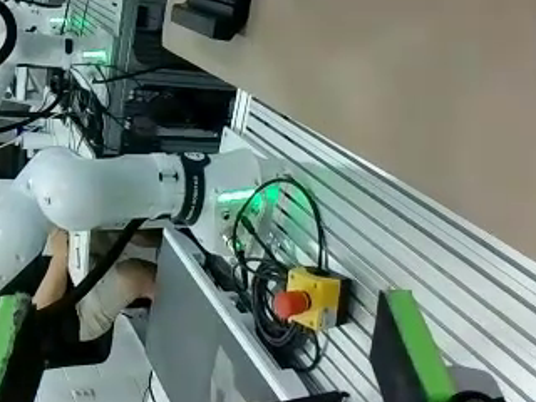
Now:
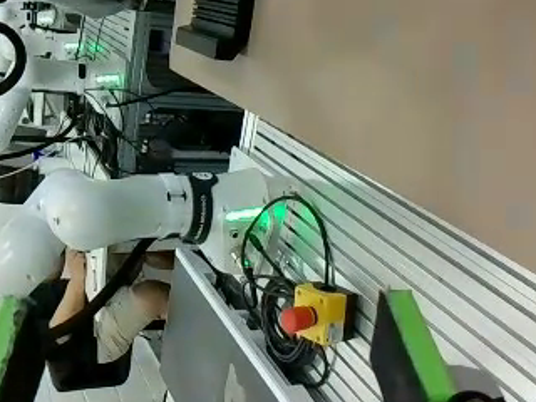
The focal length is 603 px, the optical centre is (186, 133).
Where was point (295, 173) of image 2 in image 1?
[289, 155]
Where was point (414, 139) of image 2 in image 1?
[422, 127]
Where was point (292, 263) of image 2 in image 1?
[284, 246]
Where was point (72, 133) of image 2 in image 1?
[57, 108]
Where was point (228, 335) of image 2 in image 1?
[218, 318]
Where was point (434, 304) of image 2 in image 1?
[430, 291]
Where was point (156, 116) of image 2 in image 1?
[141, 93]
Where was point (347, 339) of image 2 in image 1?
[340, 324]
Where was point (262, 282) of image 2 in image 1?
[253, 264]
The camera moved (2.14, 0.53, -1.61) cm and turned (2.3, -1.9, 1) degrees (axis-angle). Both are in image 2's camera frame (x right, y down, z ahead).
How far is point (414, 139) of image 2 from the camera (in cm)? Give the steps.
Same point in image 1: (422, 127)
Lens distortion: too large to triangulate
Depth ≈ 53.2 cm
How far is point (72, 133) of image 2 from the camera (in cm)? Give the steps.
Same point in image 1: (57, 108)
Lens distortion: small
Without the rotation = (57, 108) rotated by (-2.3, 1.9, -1) degrees = (78, 134)
Disparity in x = 78 − 72 = 6 px, too small to triangulate
Depth ≈ 259.4 cm
